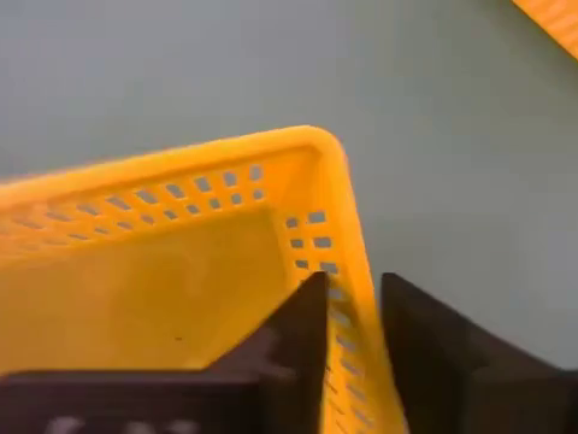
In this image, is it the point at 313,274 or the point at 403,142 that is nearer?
the point at 313,274

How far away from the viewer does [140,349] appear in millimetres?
140

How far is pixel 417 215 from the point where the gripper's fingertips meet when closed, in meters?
0.06

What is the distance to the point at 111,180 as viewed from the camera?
8.3cm

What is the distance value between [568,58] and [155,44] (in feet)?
0.56

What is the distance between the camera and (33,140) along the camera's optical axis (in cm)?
14.2

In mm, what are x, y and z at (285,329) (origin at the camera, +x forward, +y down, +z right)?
(71, 21, 0)

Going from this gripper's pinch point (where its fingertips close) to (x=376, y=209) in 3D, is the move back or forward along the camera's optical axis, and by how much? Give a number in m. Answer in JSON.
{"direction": "forward", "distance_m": 0.043}

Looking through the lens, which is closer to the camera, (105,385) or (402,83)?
(105,385)

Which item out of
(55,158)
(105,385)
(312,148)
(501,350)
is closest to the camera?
(105,385)

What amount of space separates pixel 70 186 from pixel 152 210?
0.139 feet

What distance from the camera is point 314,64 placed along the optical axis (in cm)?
15.1

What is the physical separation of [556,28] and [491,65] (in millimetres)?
27

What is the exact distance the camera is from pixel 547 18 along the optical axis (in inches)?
5.77

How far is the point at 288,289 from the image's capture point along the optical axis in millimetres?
144

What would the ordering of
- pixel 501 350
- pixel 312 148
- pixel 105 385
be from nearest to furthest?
pixel 105 385
pixel 501 350
pixel 312 148

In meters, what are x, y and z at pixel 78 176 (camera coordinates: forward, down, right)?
(0.083, -0.008, -0.043)

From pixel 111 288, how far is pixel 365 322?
0.314ft

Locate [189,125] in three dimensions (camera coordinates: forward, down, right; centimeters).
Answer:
(14.7, -3.3, -3.6)

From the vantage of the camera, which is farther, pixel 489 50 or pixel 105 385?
pixel 489 50

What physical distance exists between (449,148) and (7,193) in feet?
0.47

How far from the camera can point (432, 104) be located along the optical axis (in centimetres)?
15.5

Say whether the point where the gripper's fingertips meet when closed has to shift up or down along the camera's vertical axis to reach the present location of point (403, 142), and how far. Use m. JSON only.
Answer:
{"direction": "up", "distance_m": 0.050}

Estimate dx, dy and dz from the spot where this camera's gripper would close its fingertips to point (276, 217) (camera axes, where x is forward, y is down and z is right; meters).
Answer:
(0.035, -0.020, -0.023)

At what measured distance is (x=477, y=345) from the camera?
0.205 ft

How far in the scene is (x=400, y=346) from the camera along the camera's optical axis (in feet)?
0.28

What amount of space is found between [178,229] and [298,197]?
0.05m
